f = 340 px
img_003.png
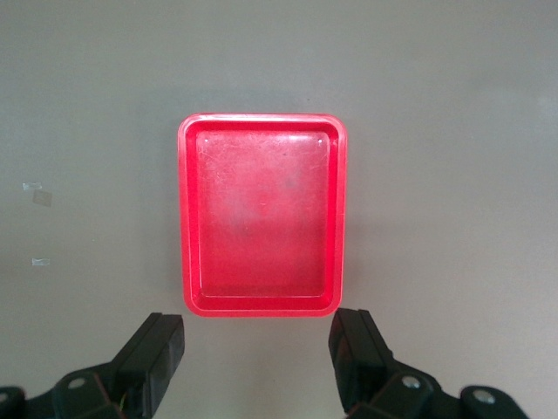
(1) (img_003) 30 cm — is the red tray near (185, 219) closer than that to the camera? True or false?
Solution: false
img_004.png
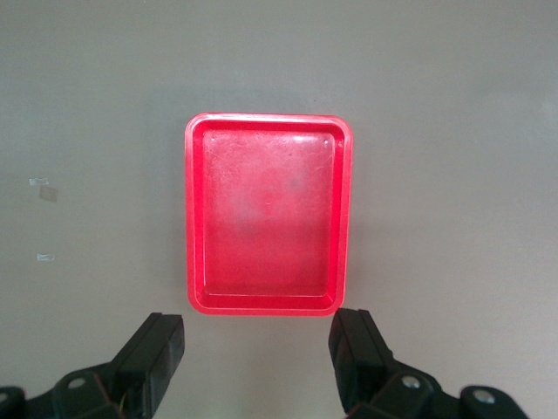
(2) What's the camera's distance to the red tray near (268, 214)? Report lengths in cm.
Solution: 57.8 cm
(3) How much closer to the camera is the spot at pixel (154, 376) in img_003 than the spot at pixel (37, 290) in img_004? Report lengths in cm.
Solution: 43.1 cm
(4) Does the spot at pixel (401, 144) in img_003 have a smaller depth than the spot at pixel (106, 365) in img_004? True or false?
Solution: false
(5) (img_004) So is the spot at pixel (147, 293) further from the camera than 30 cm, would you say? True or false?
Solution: true
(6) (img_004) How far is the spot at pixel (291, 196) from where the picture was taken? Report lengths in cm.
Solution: 57.4 cm
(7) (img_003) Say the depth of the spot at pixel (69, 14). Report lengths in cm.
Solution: 52.3 cm
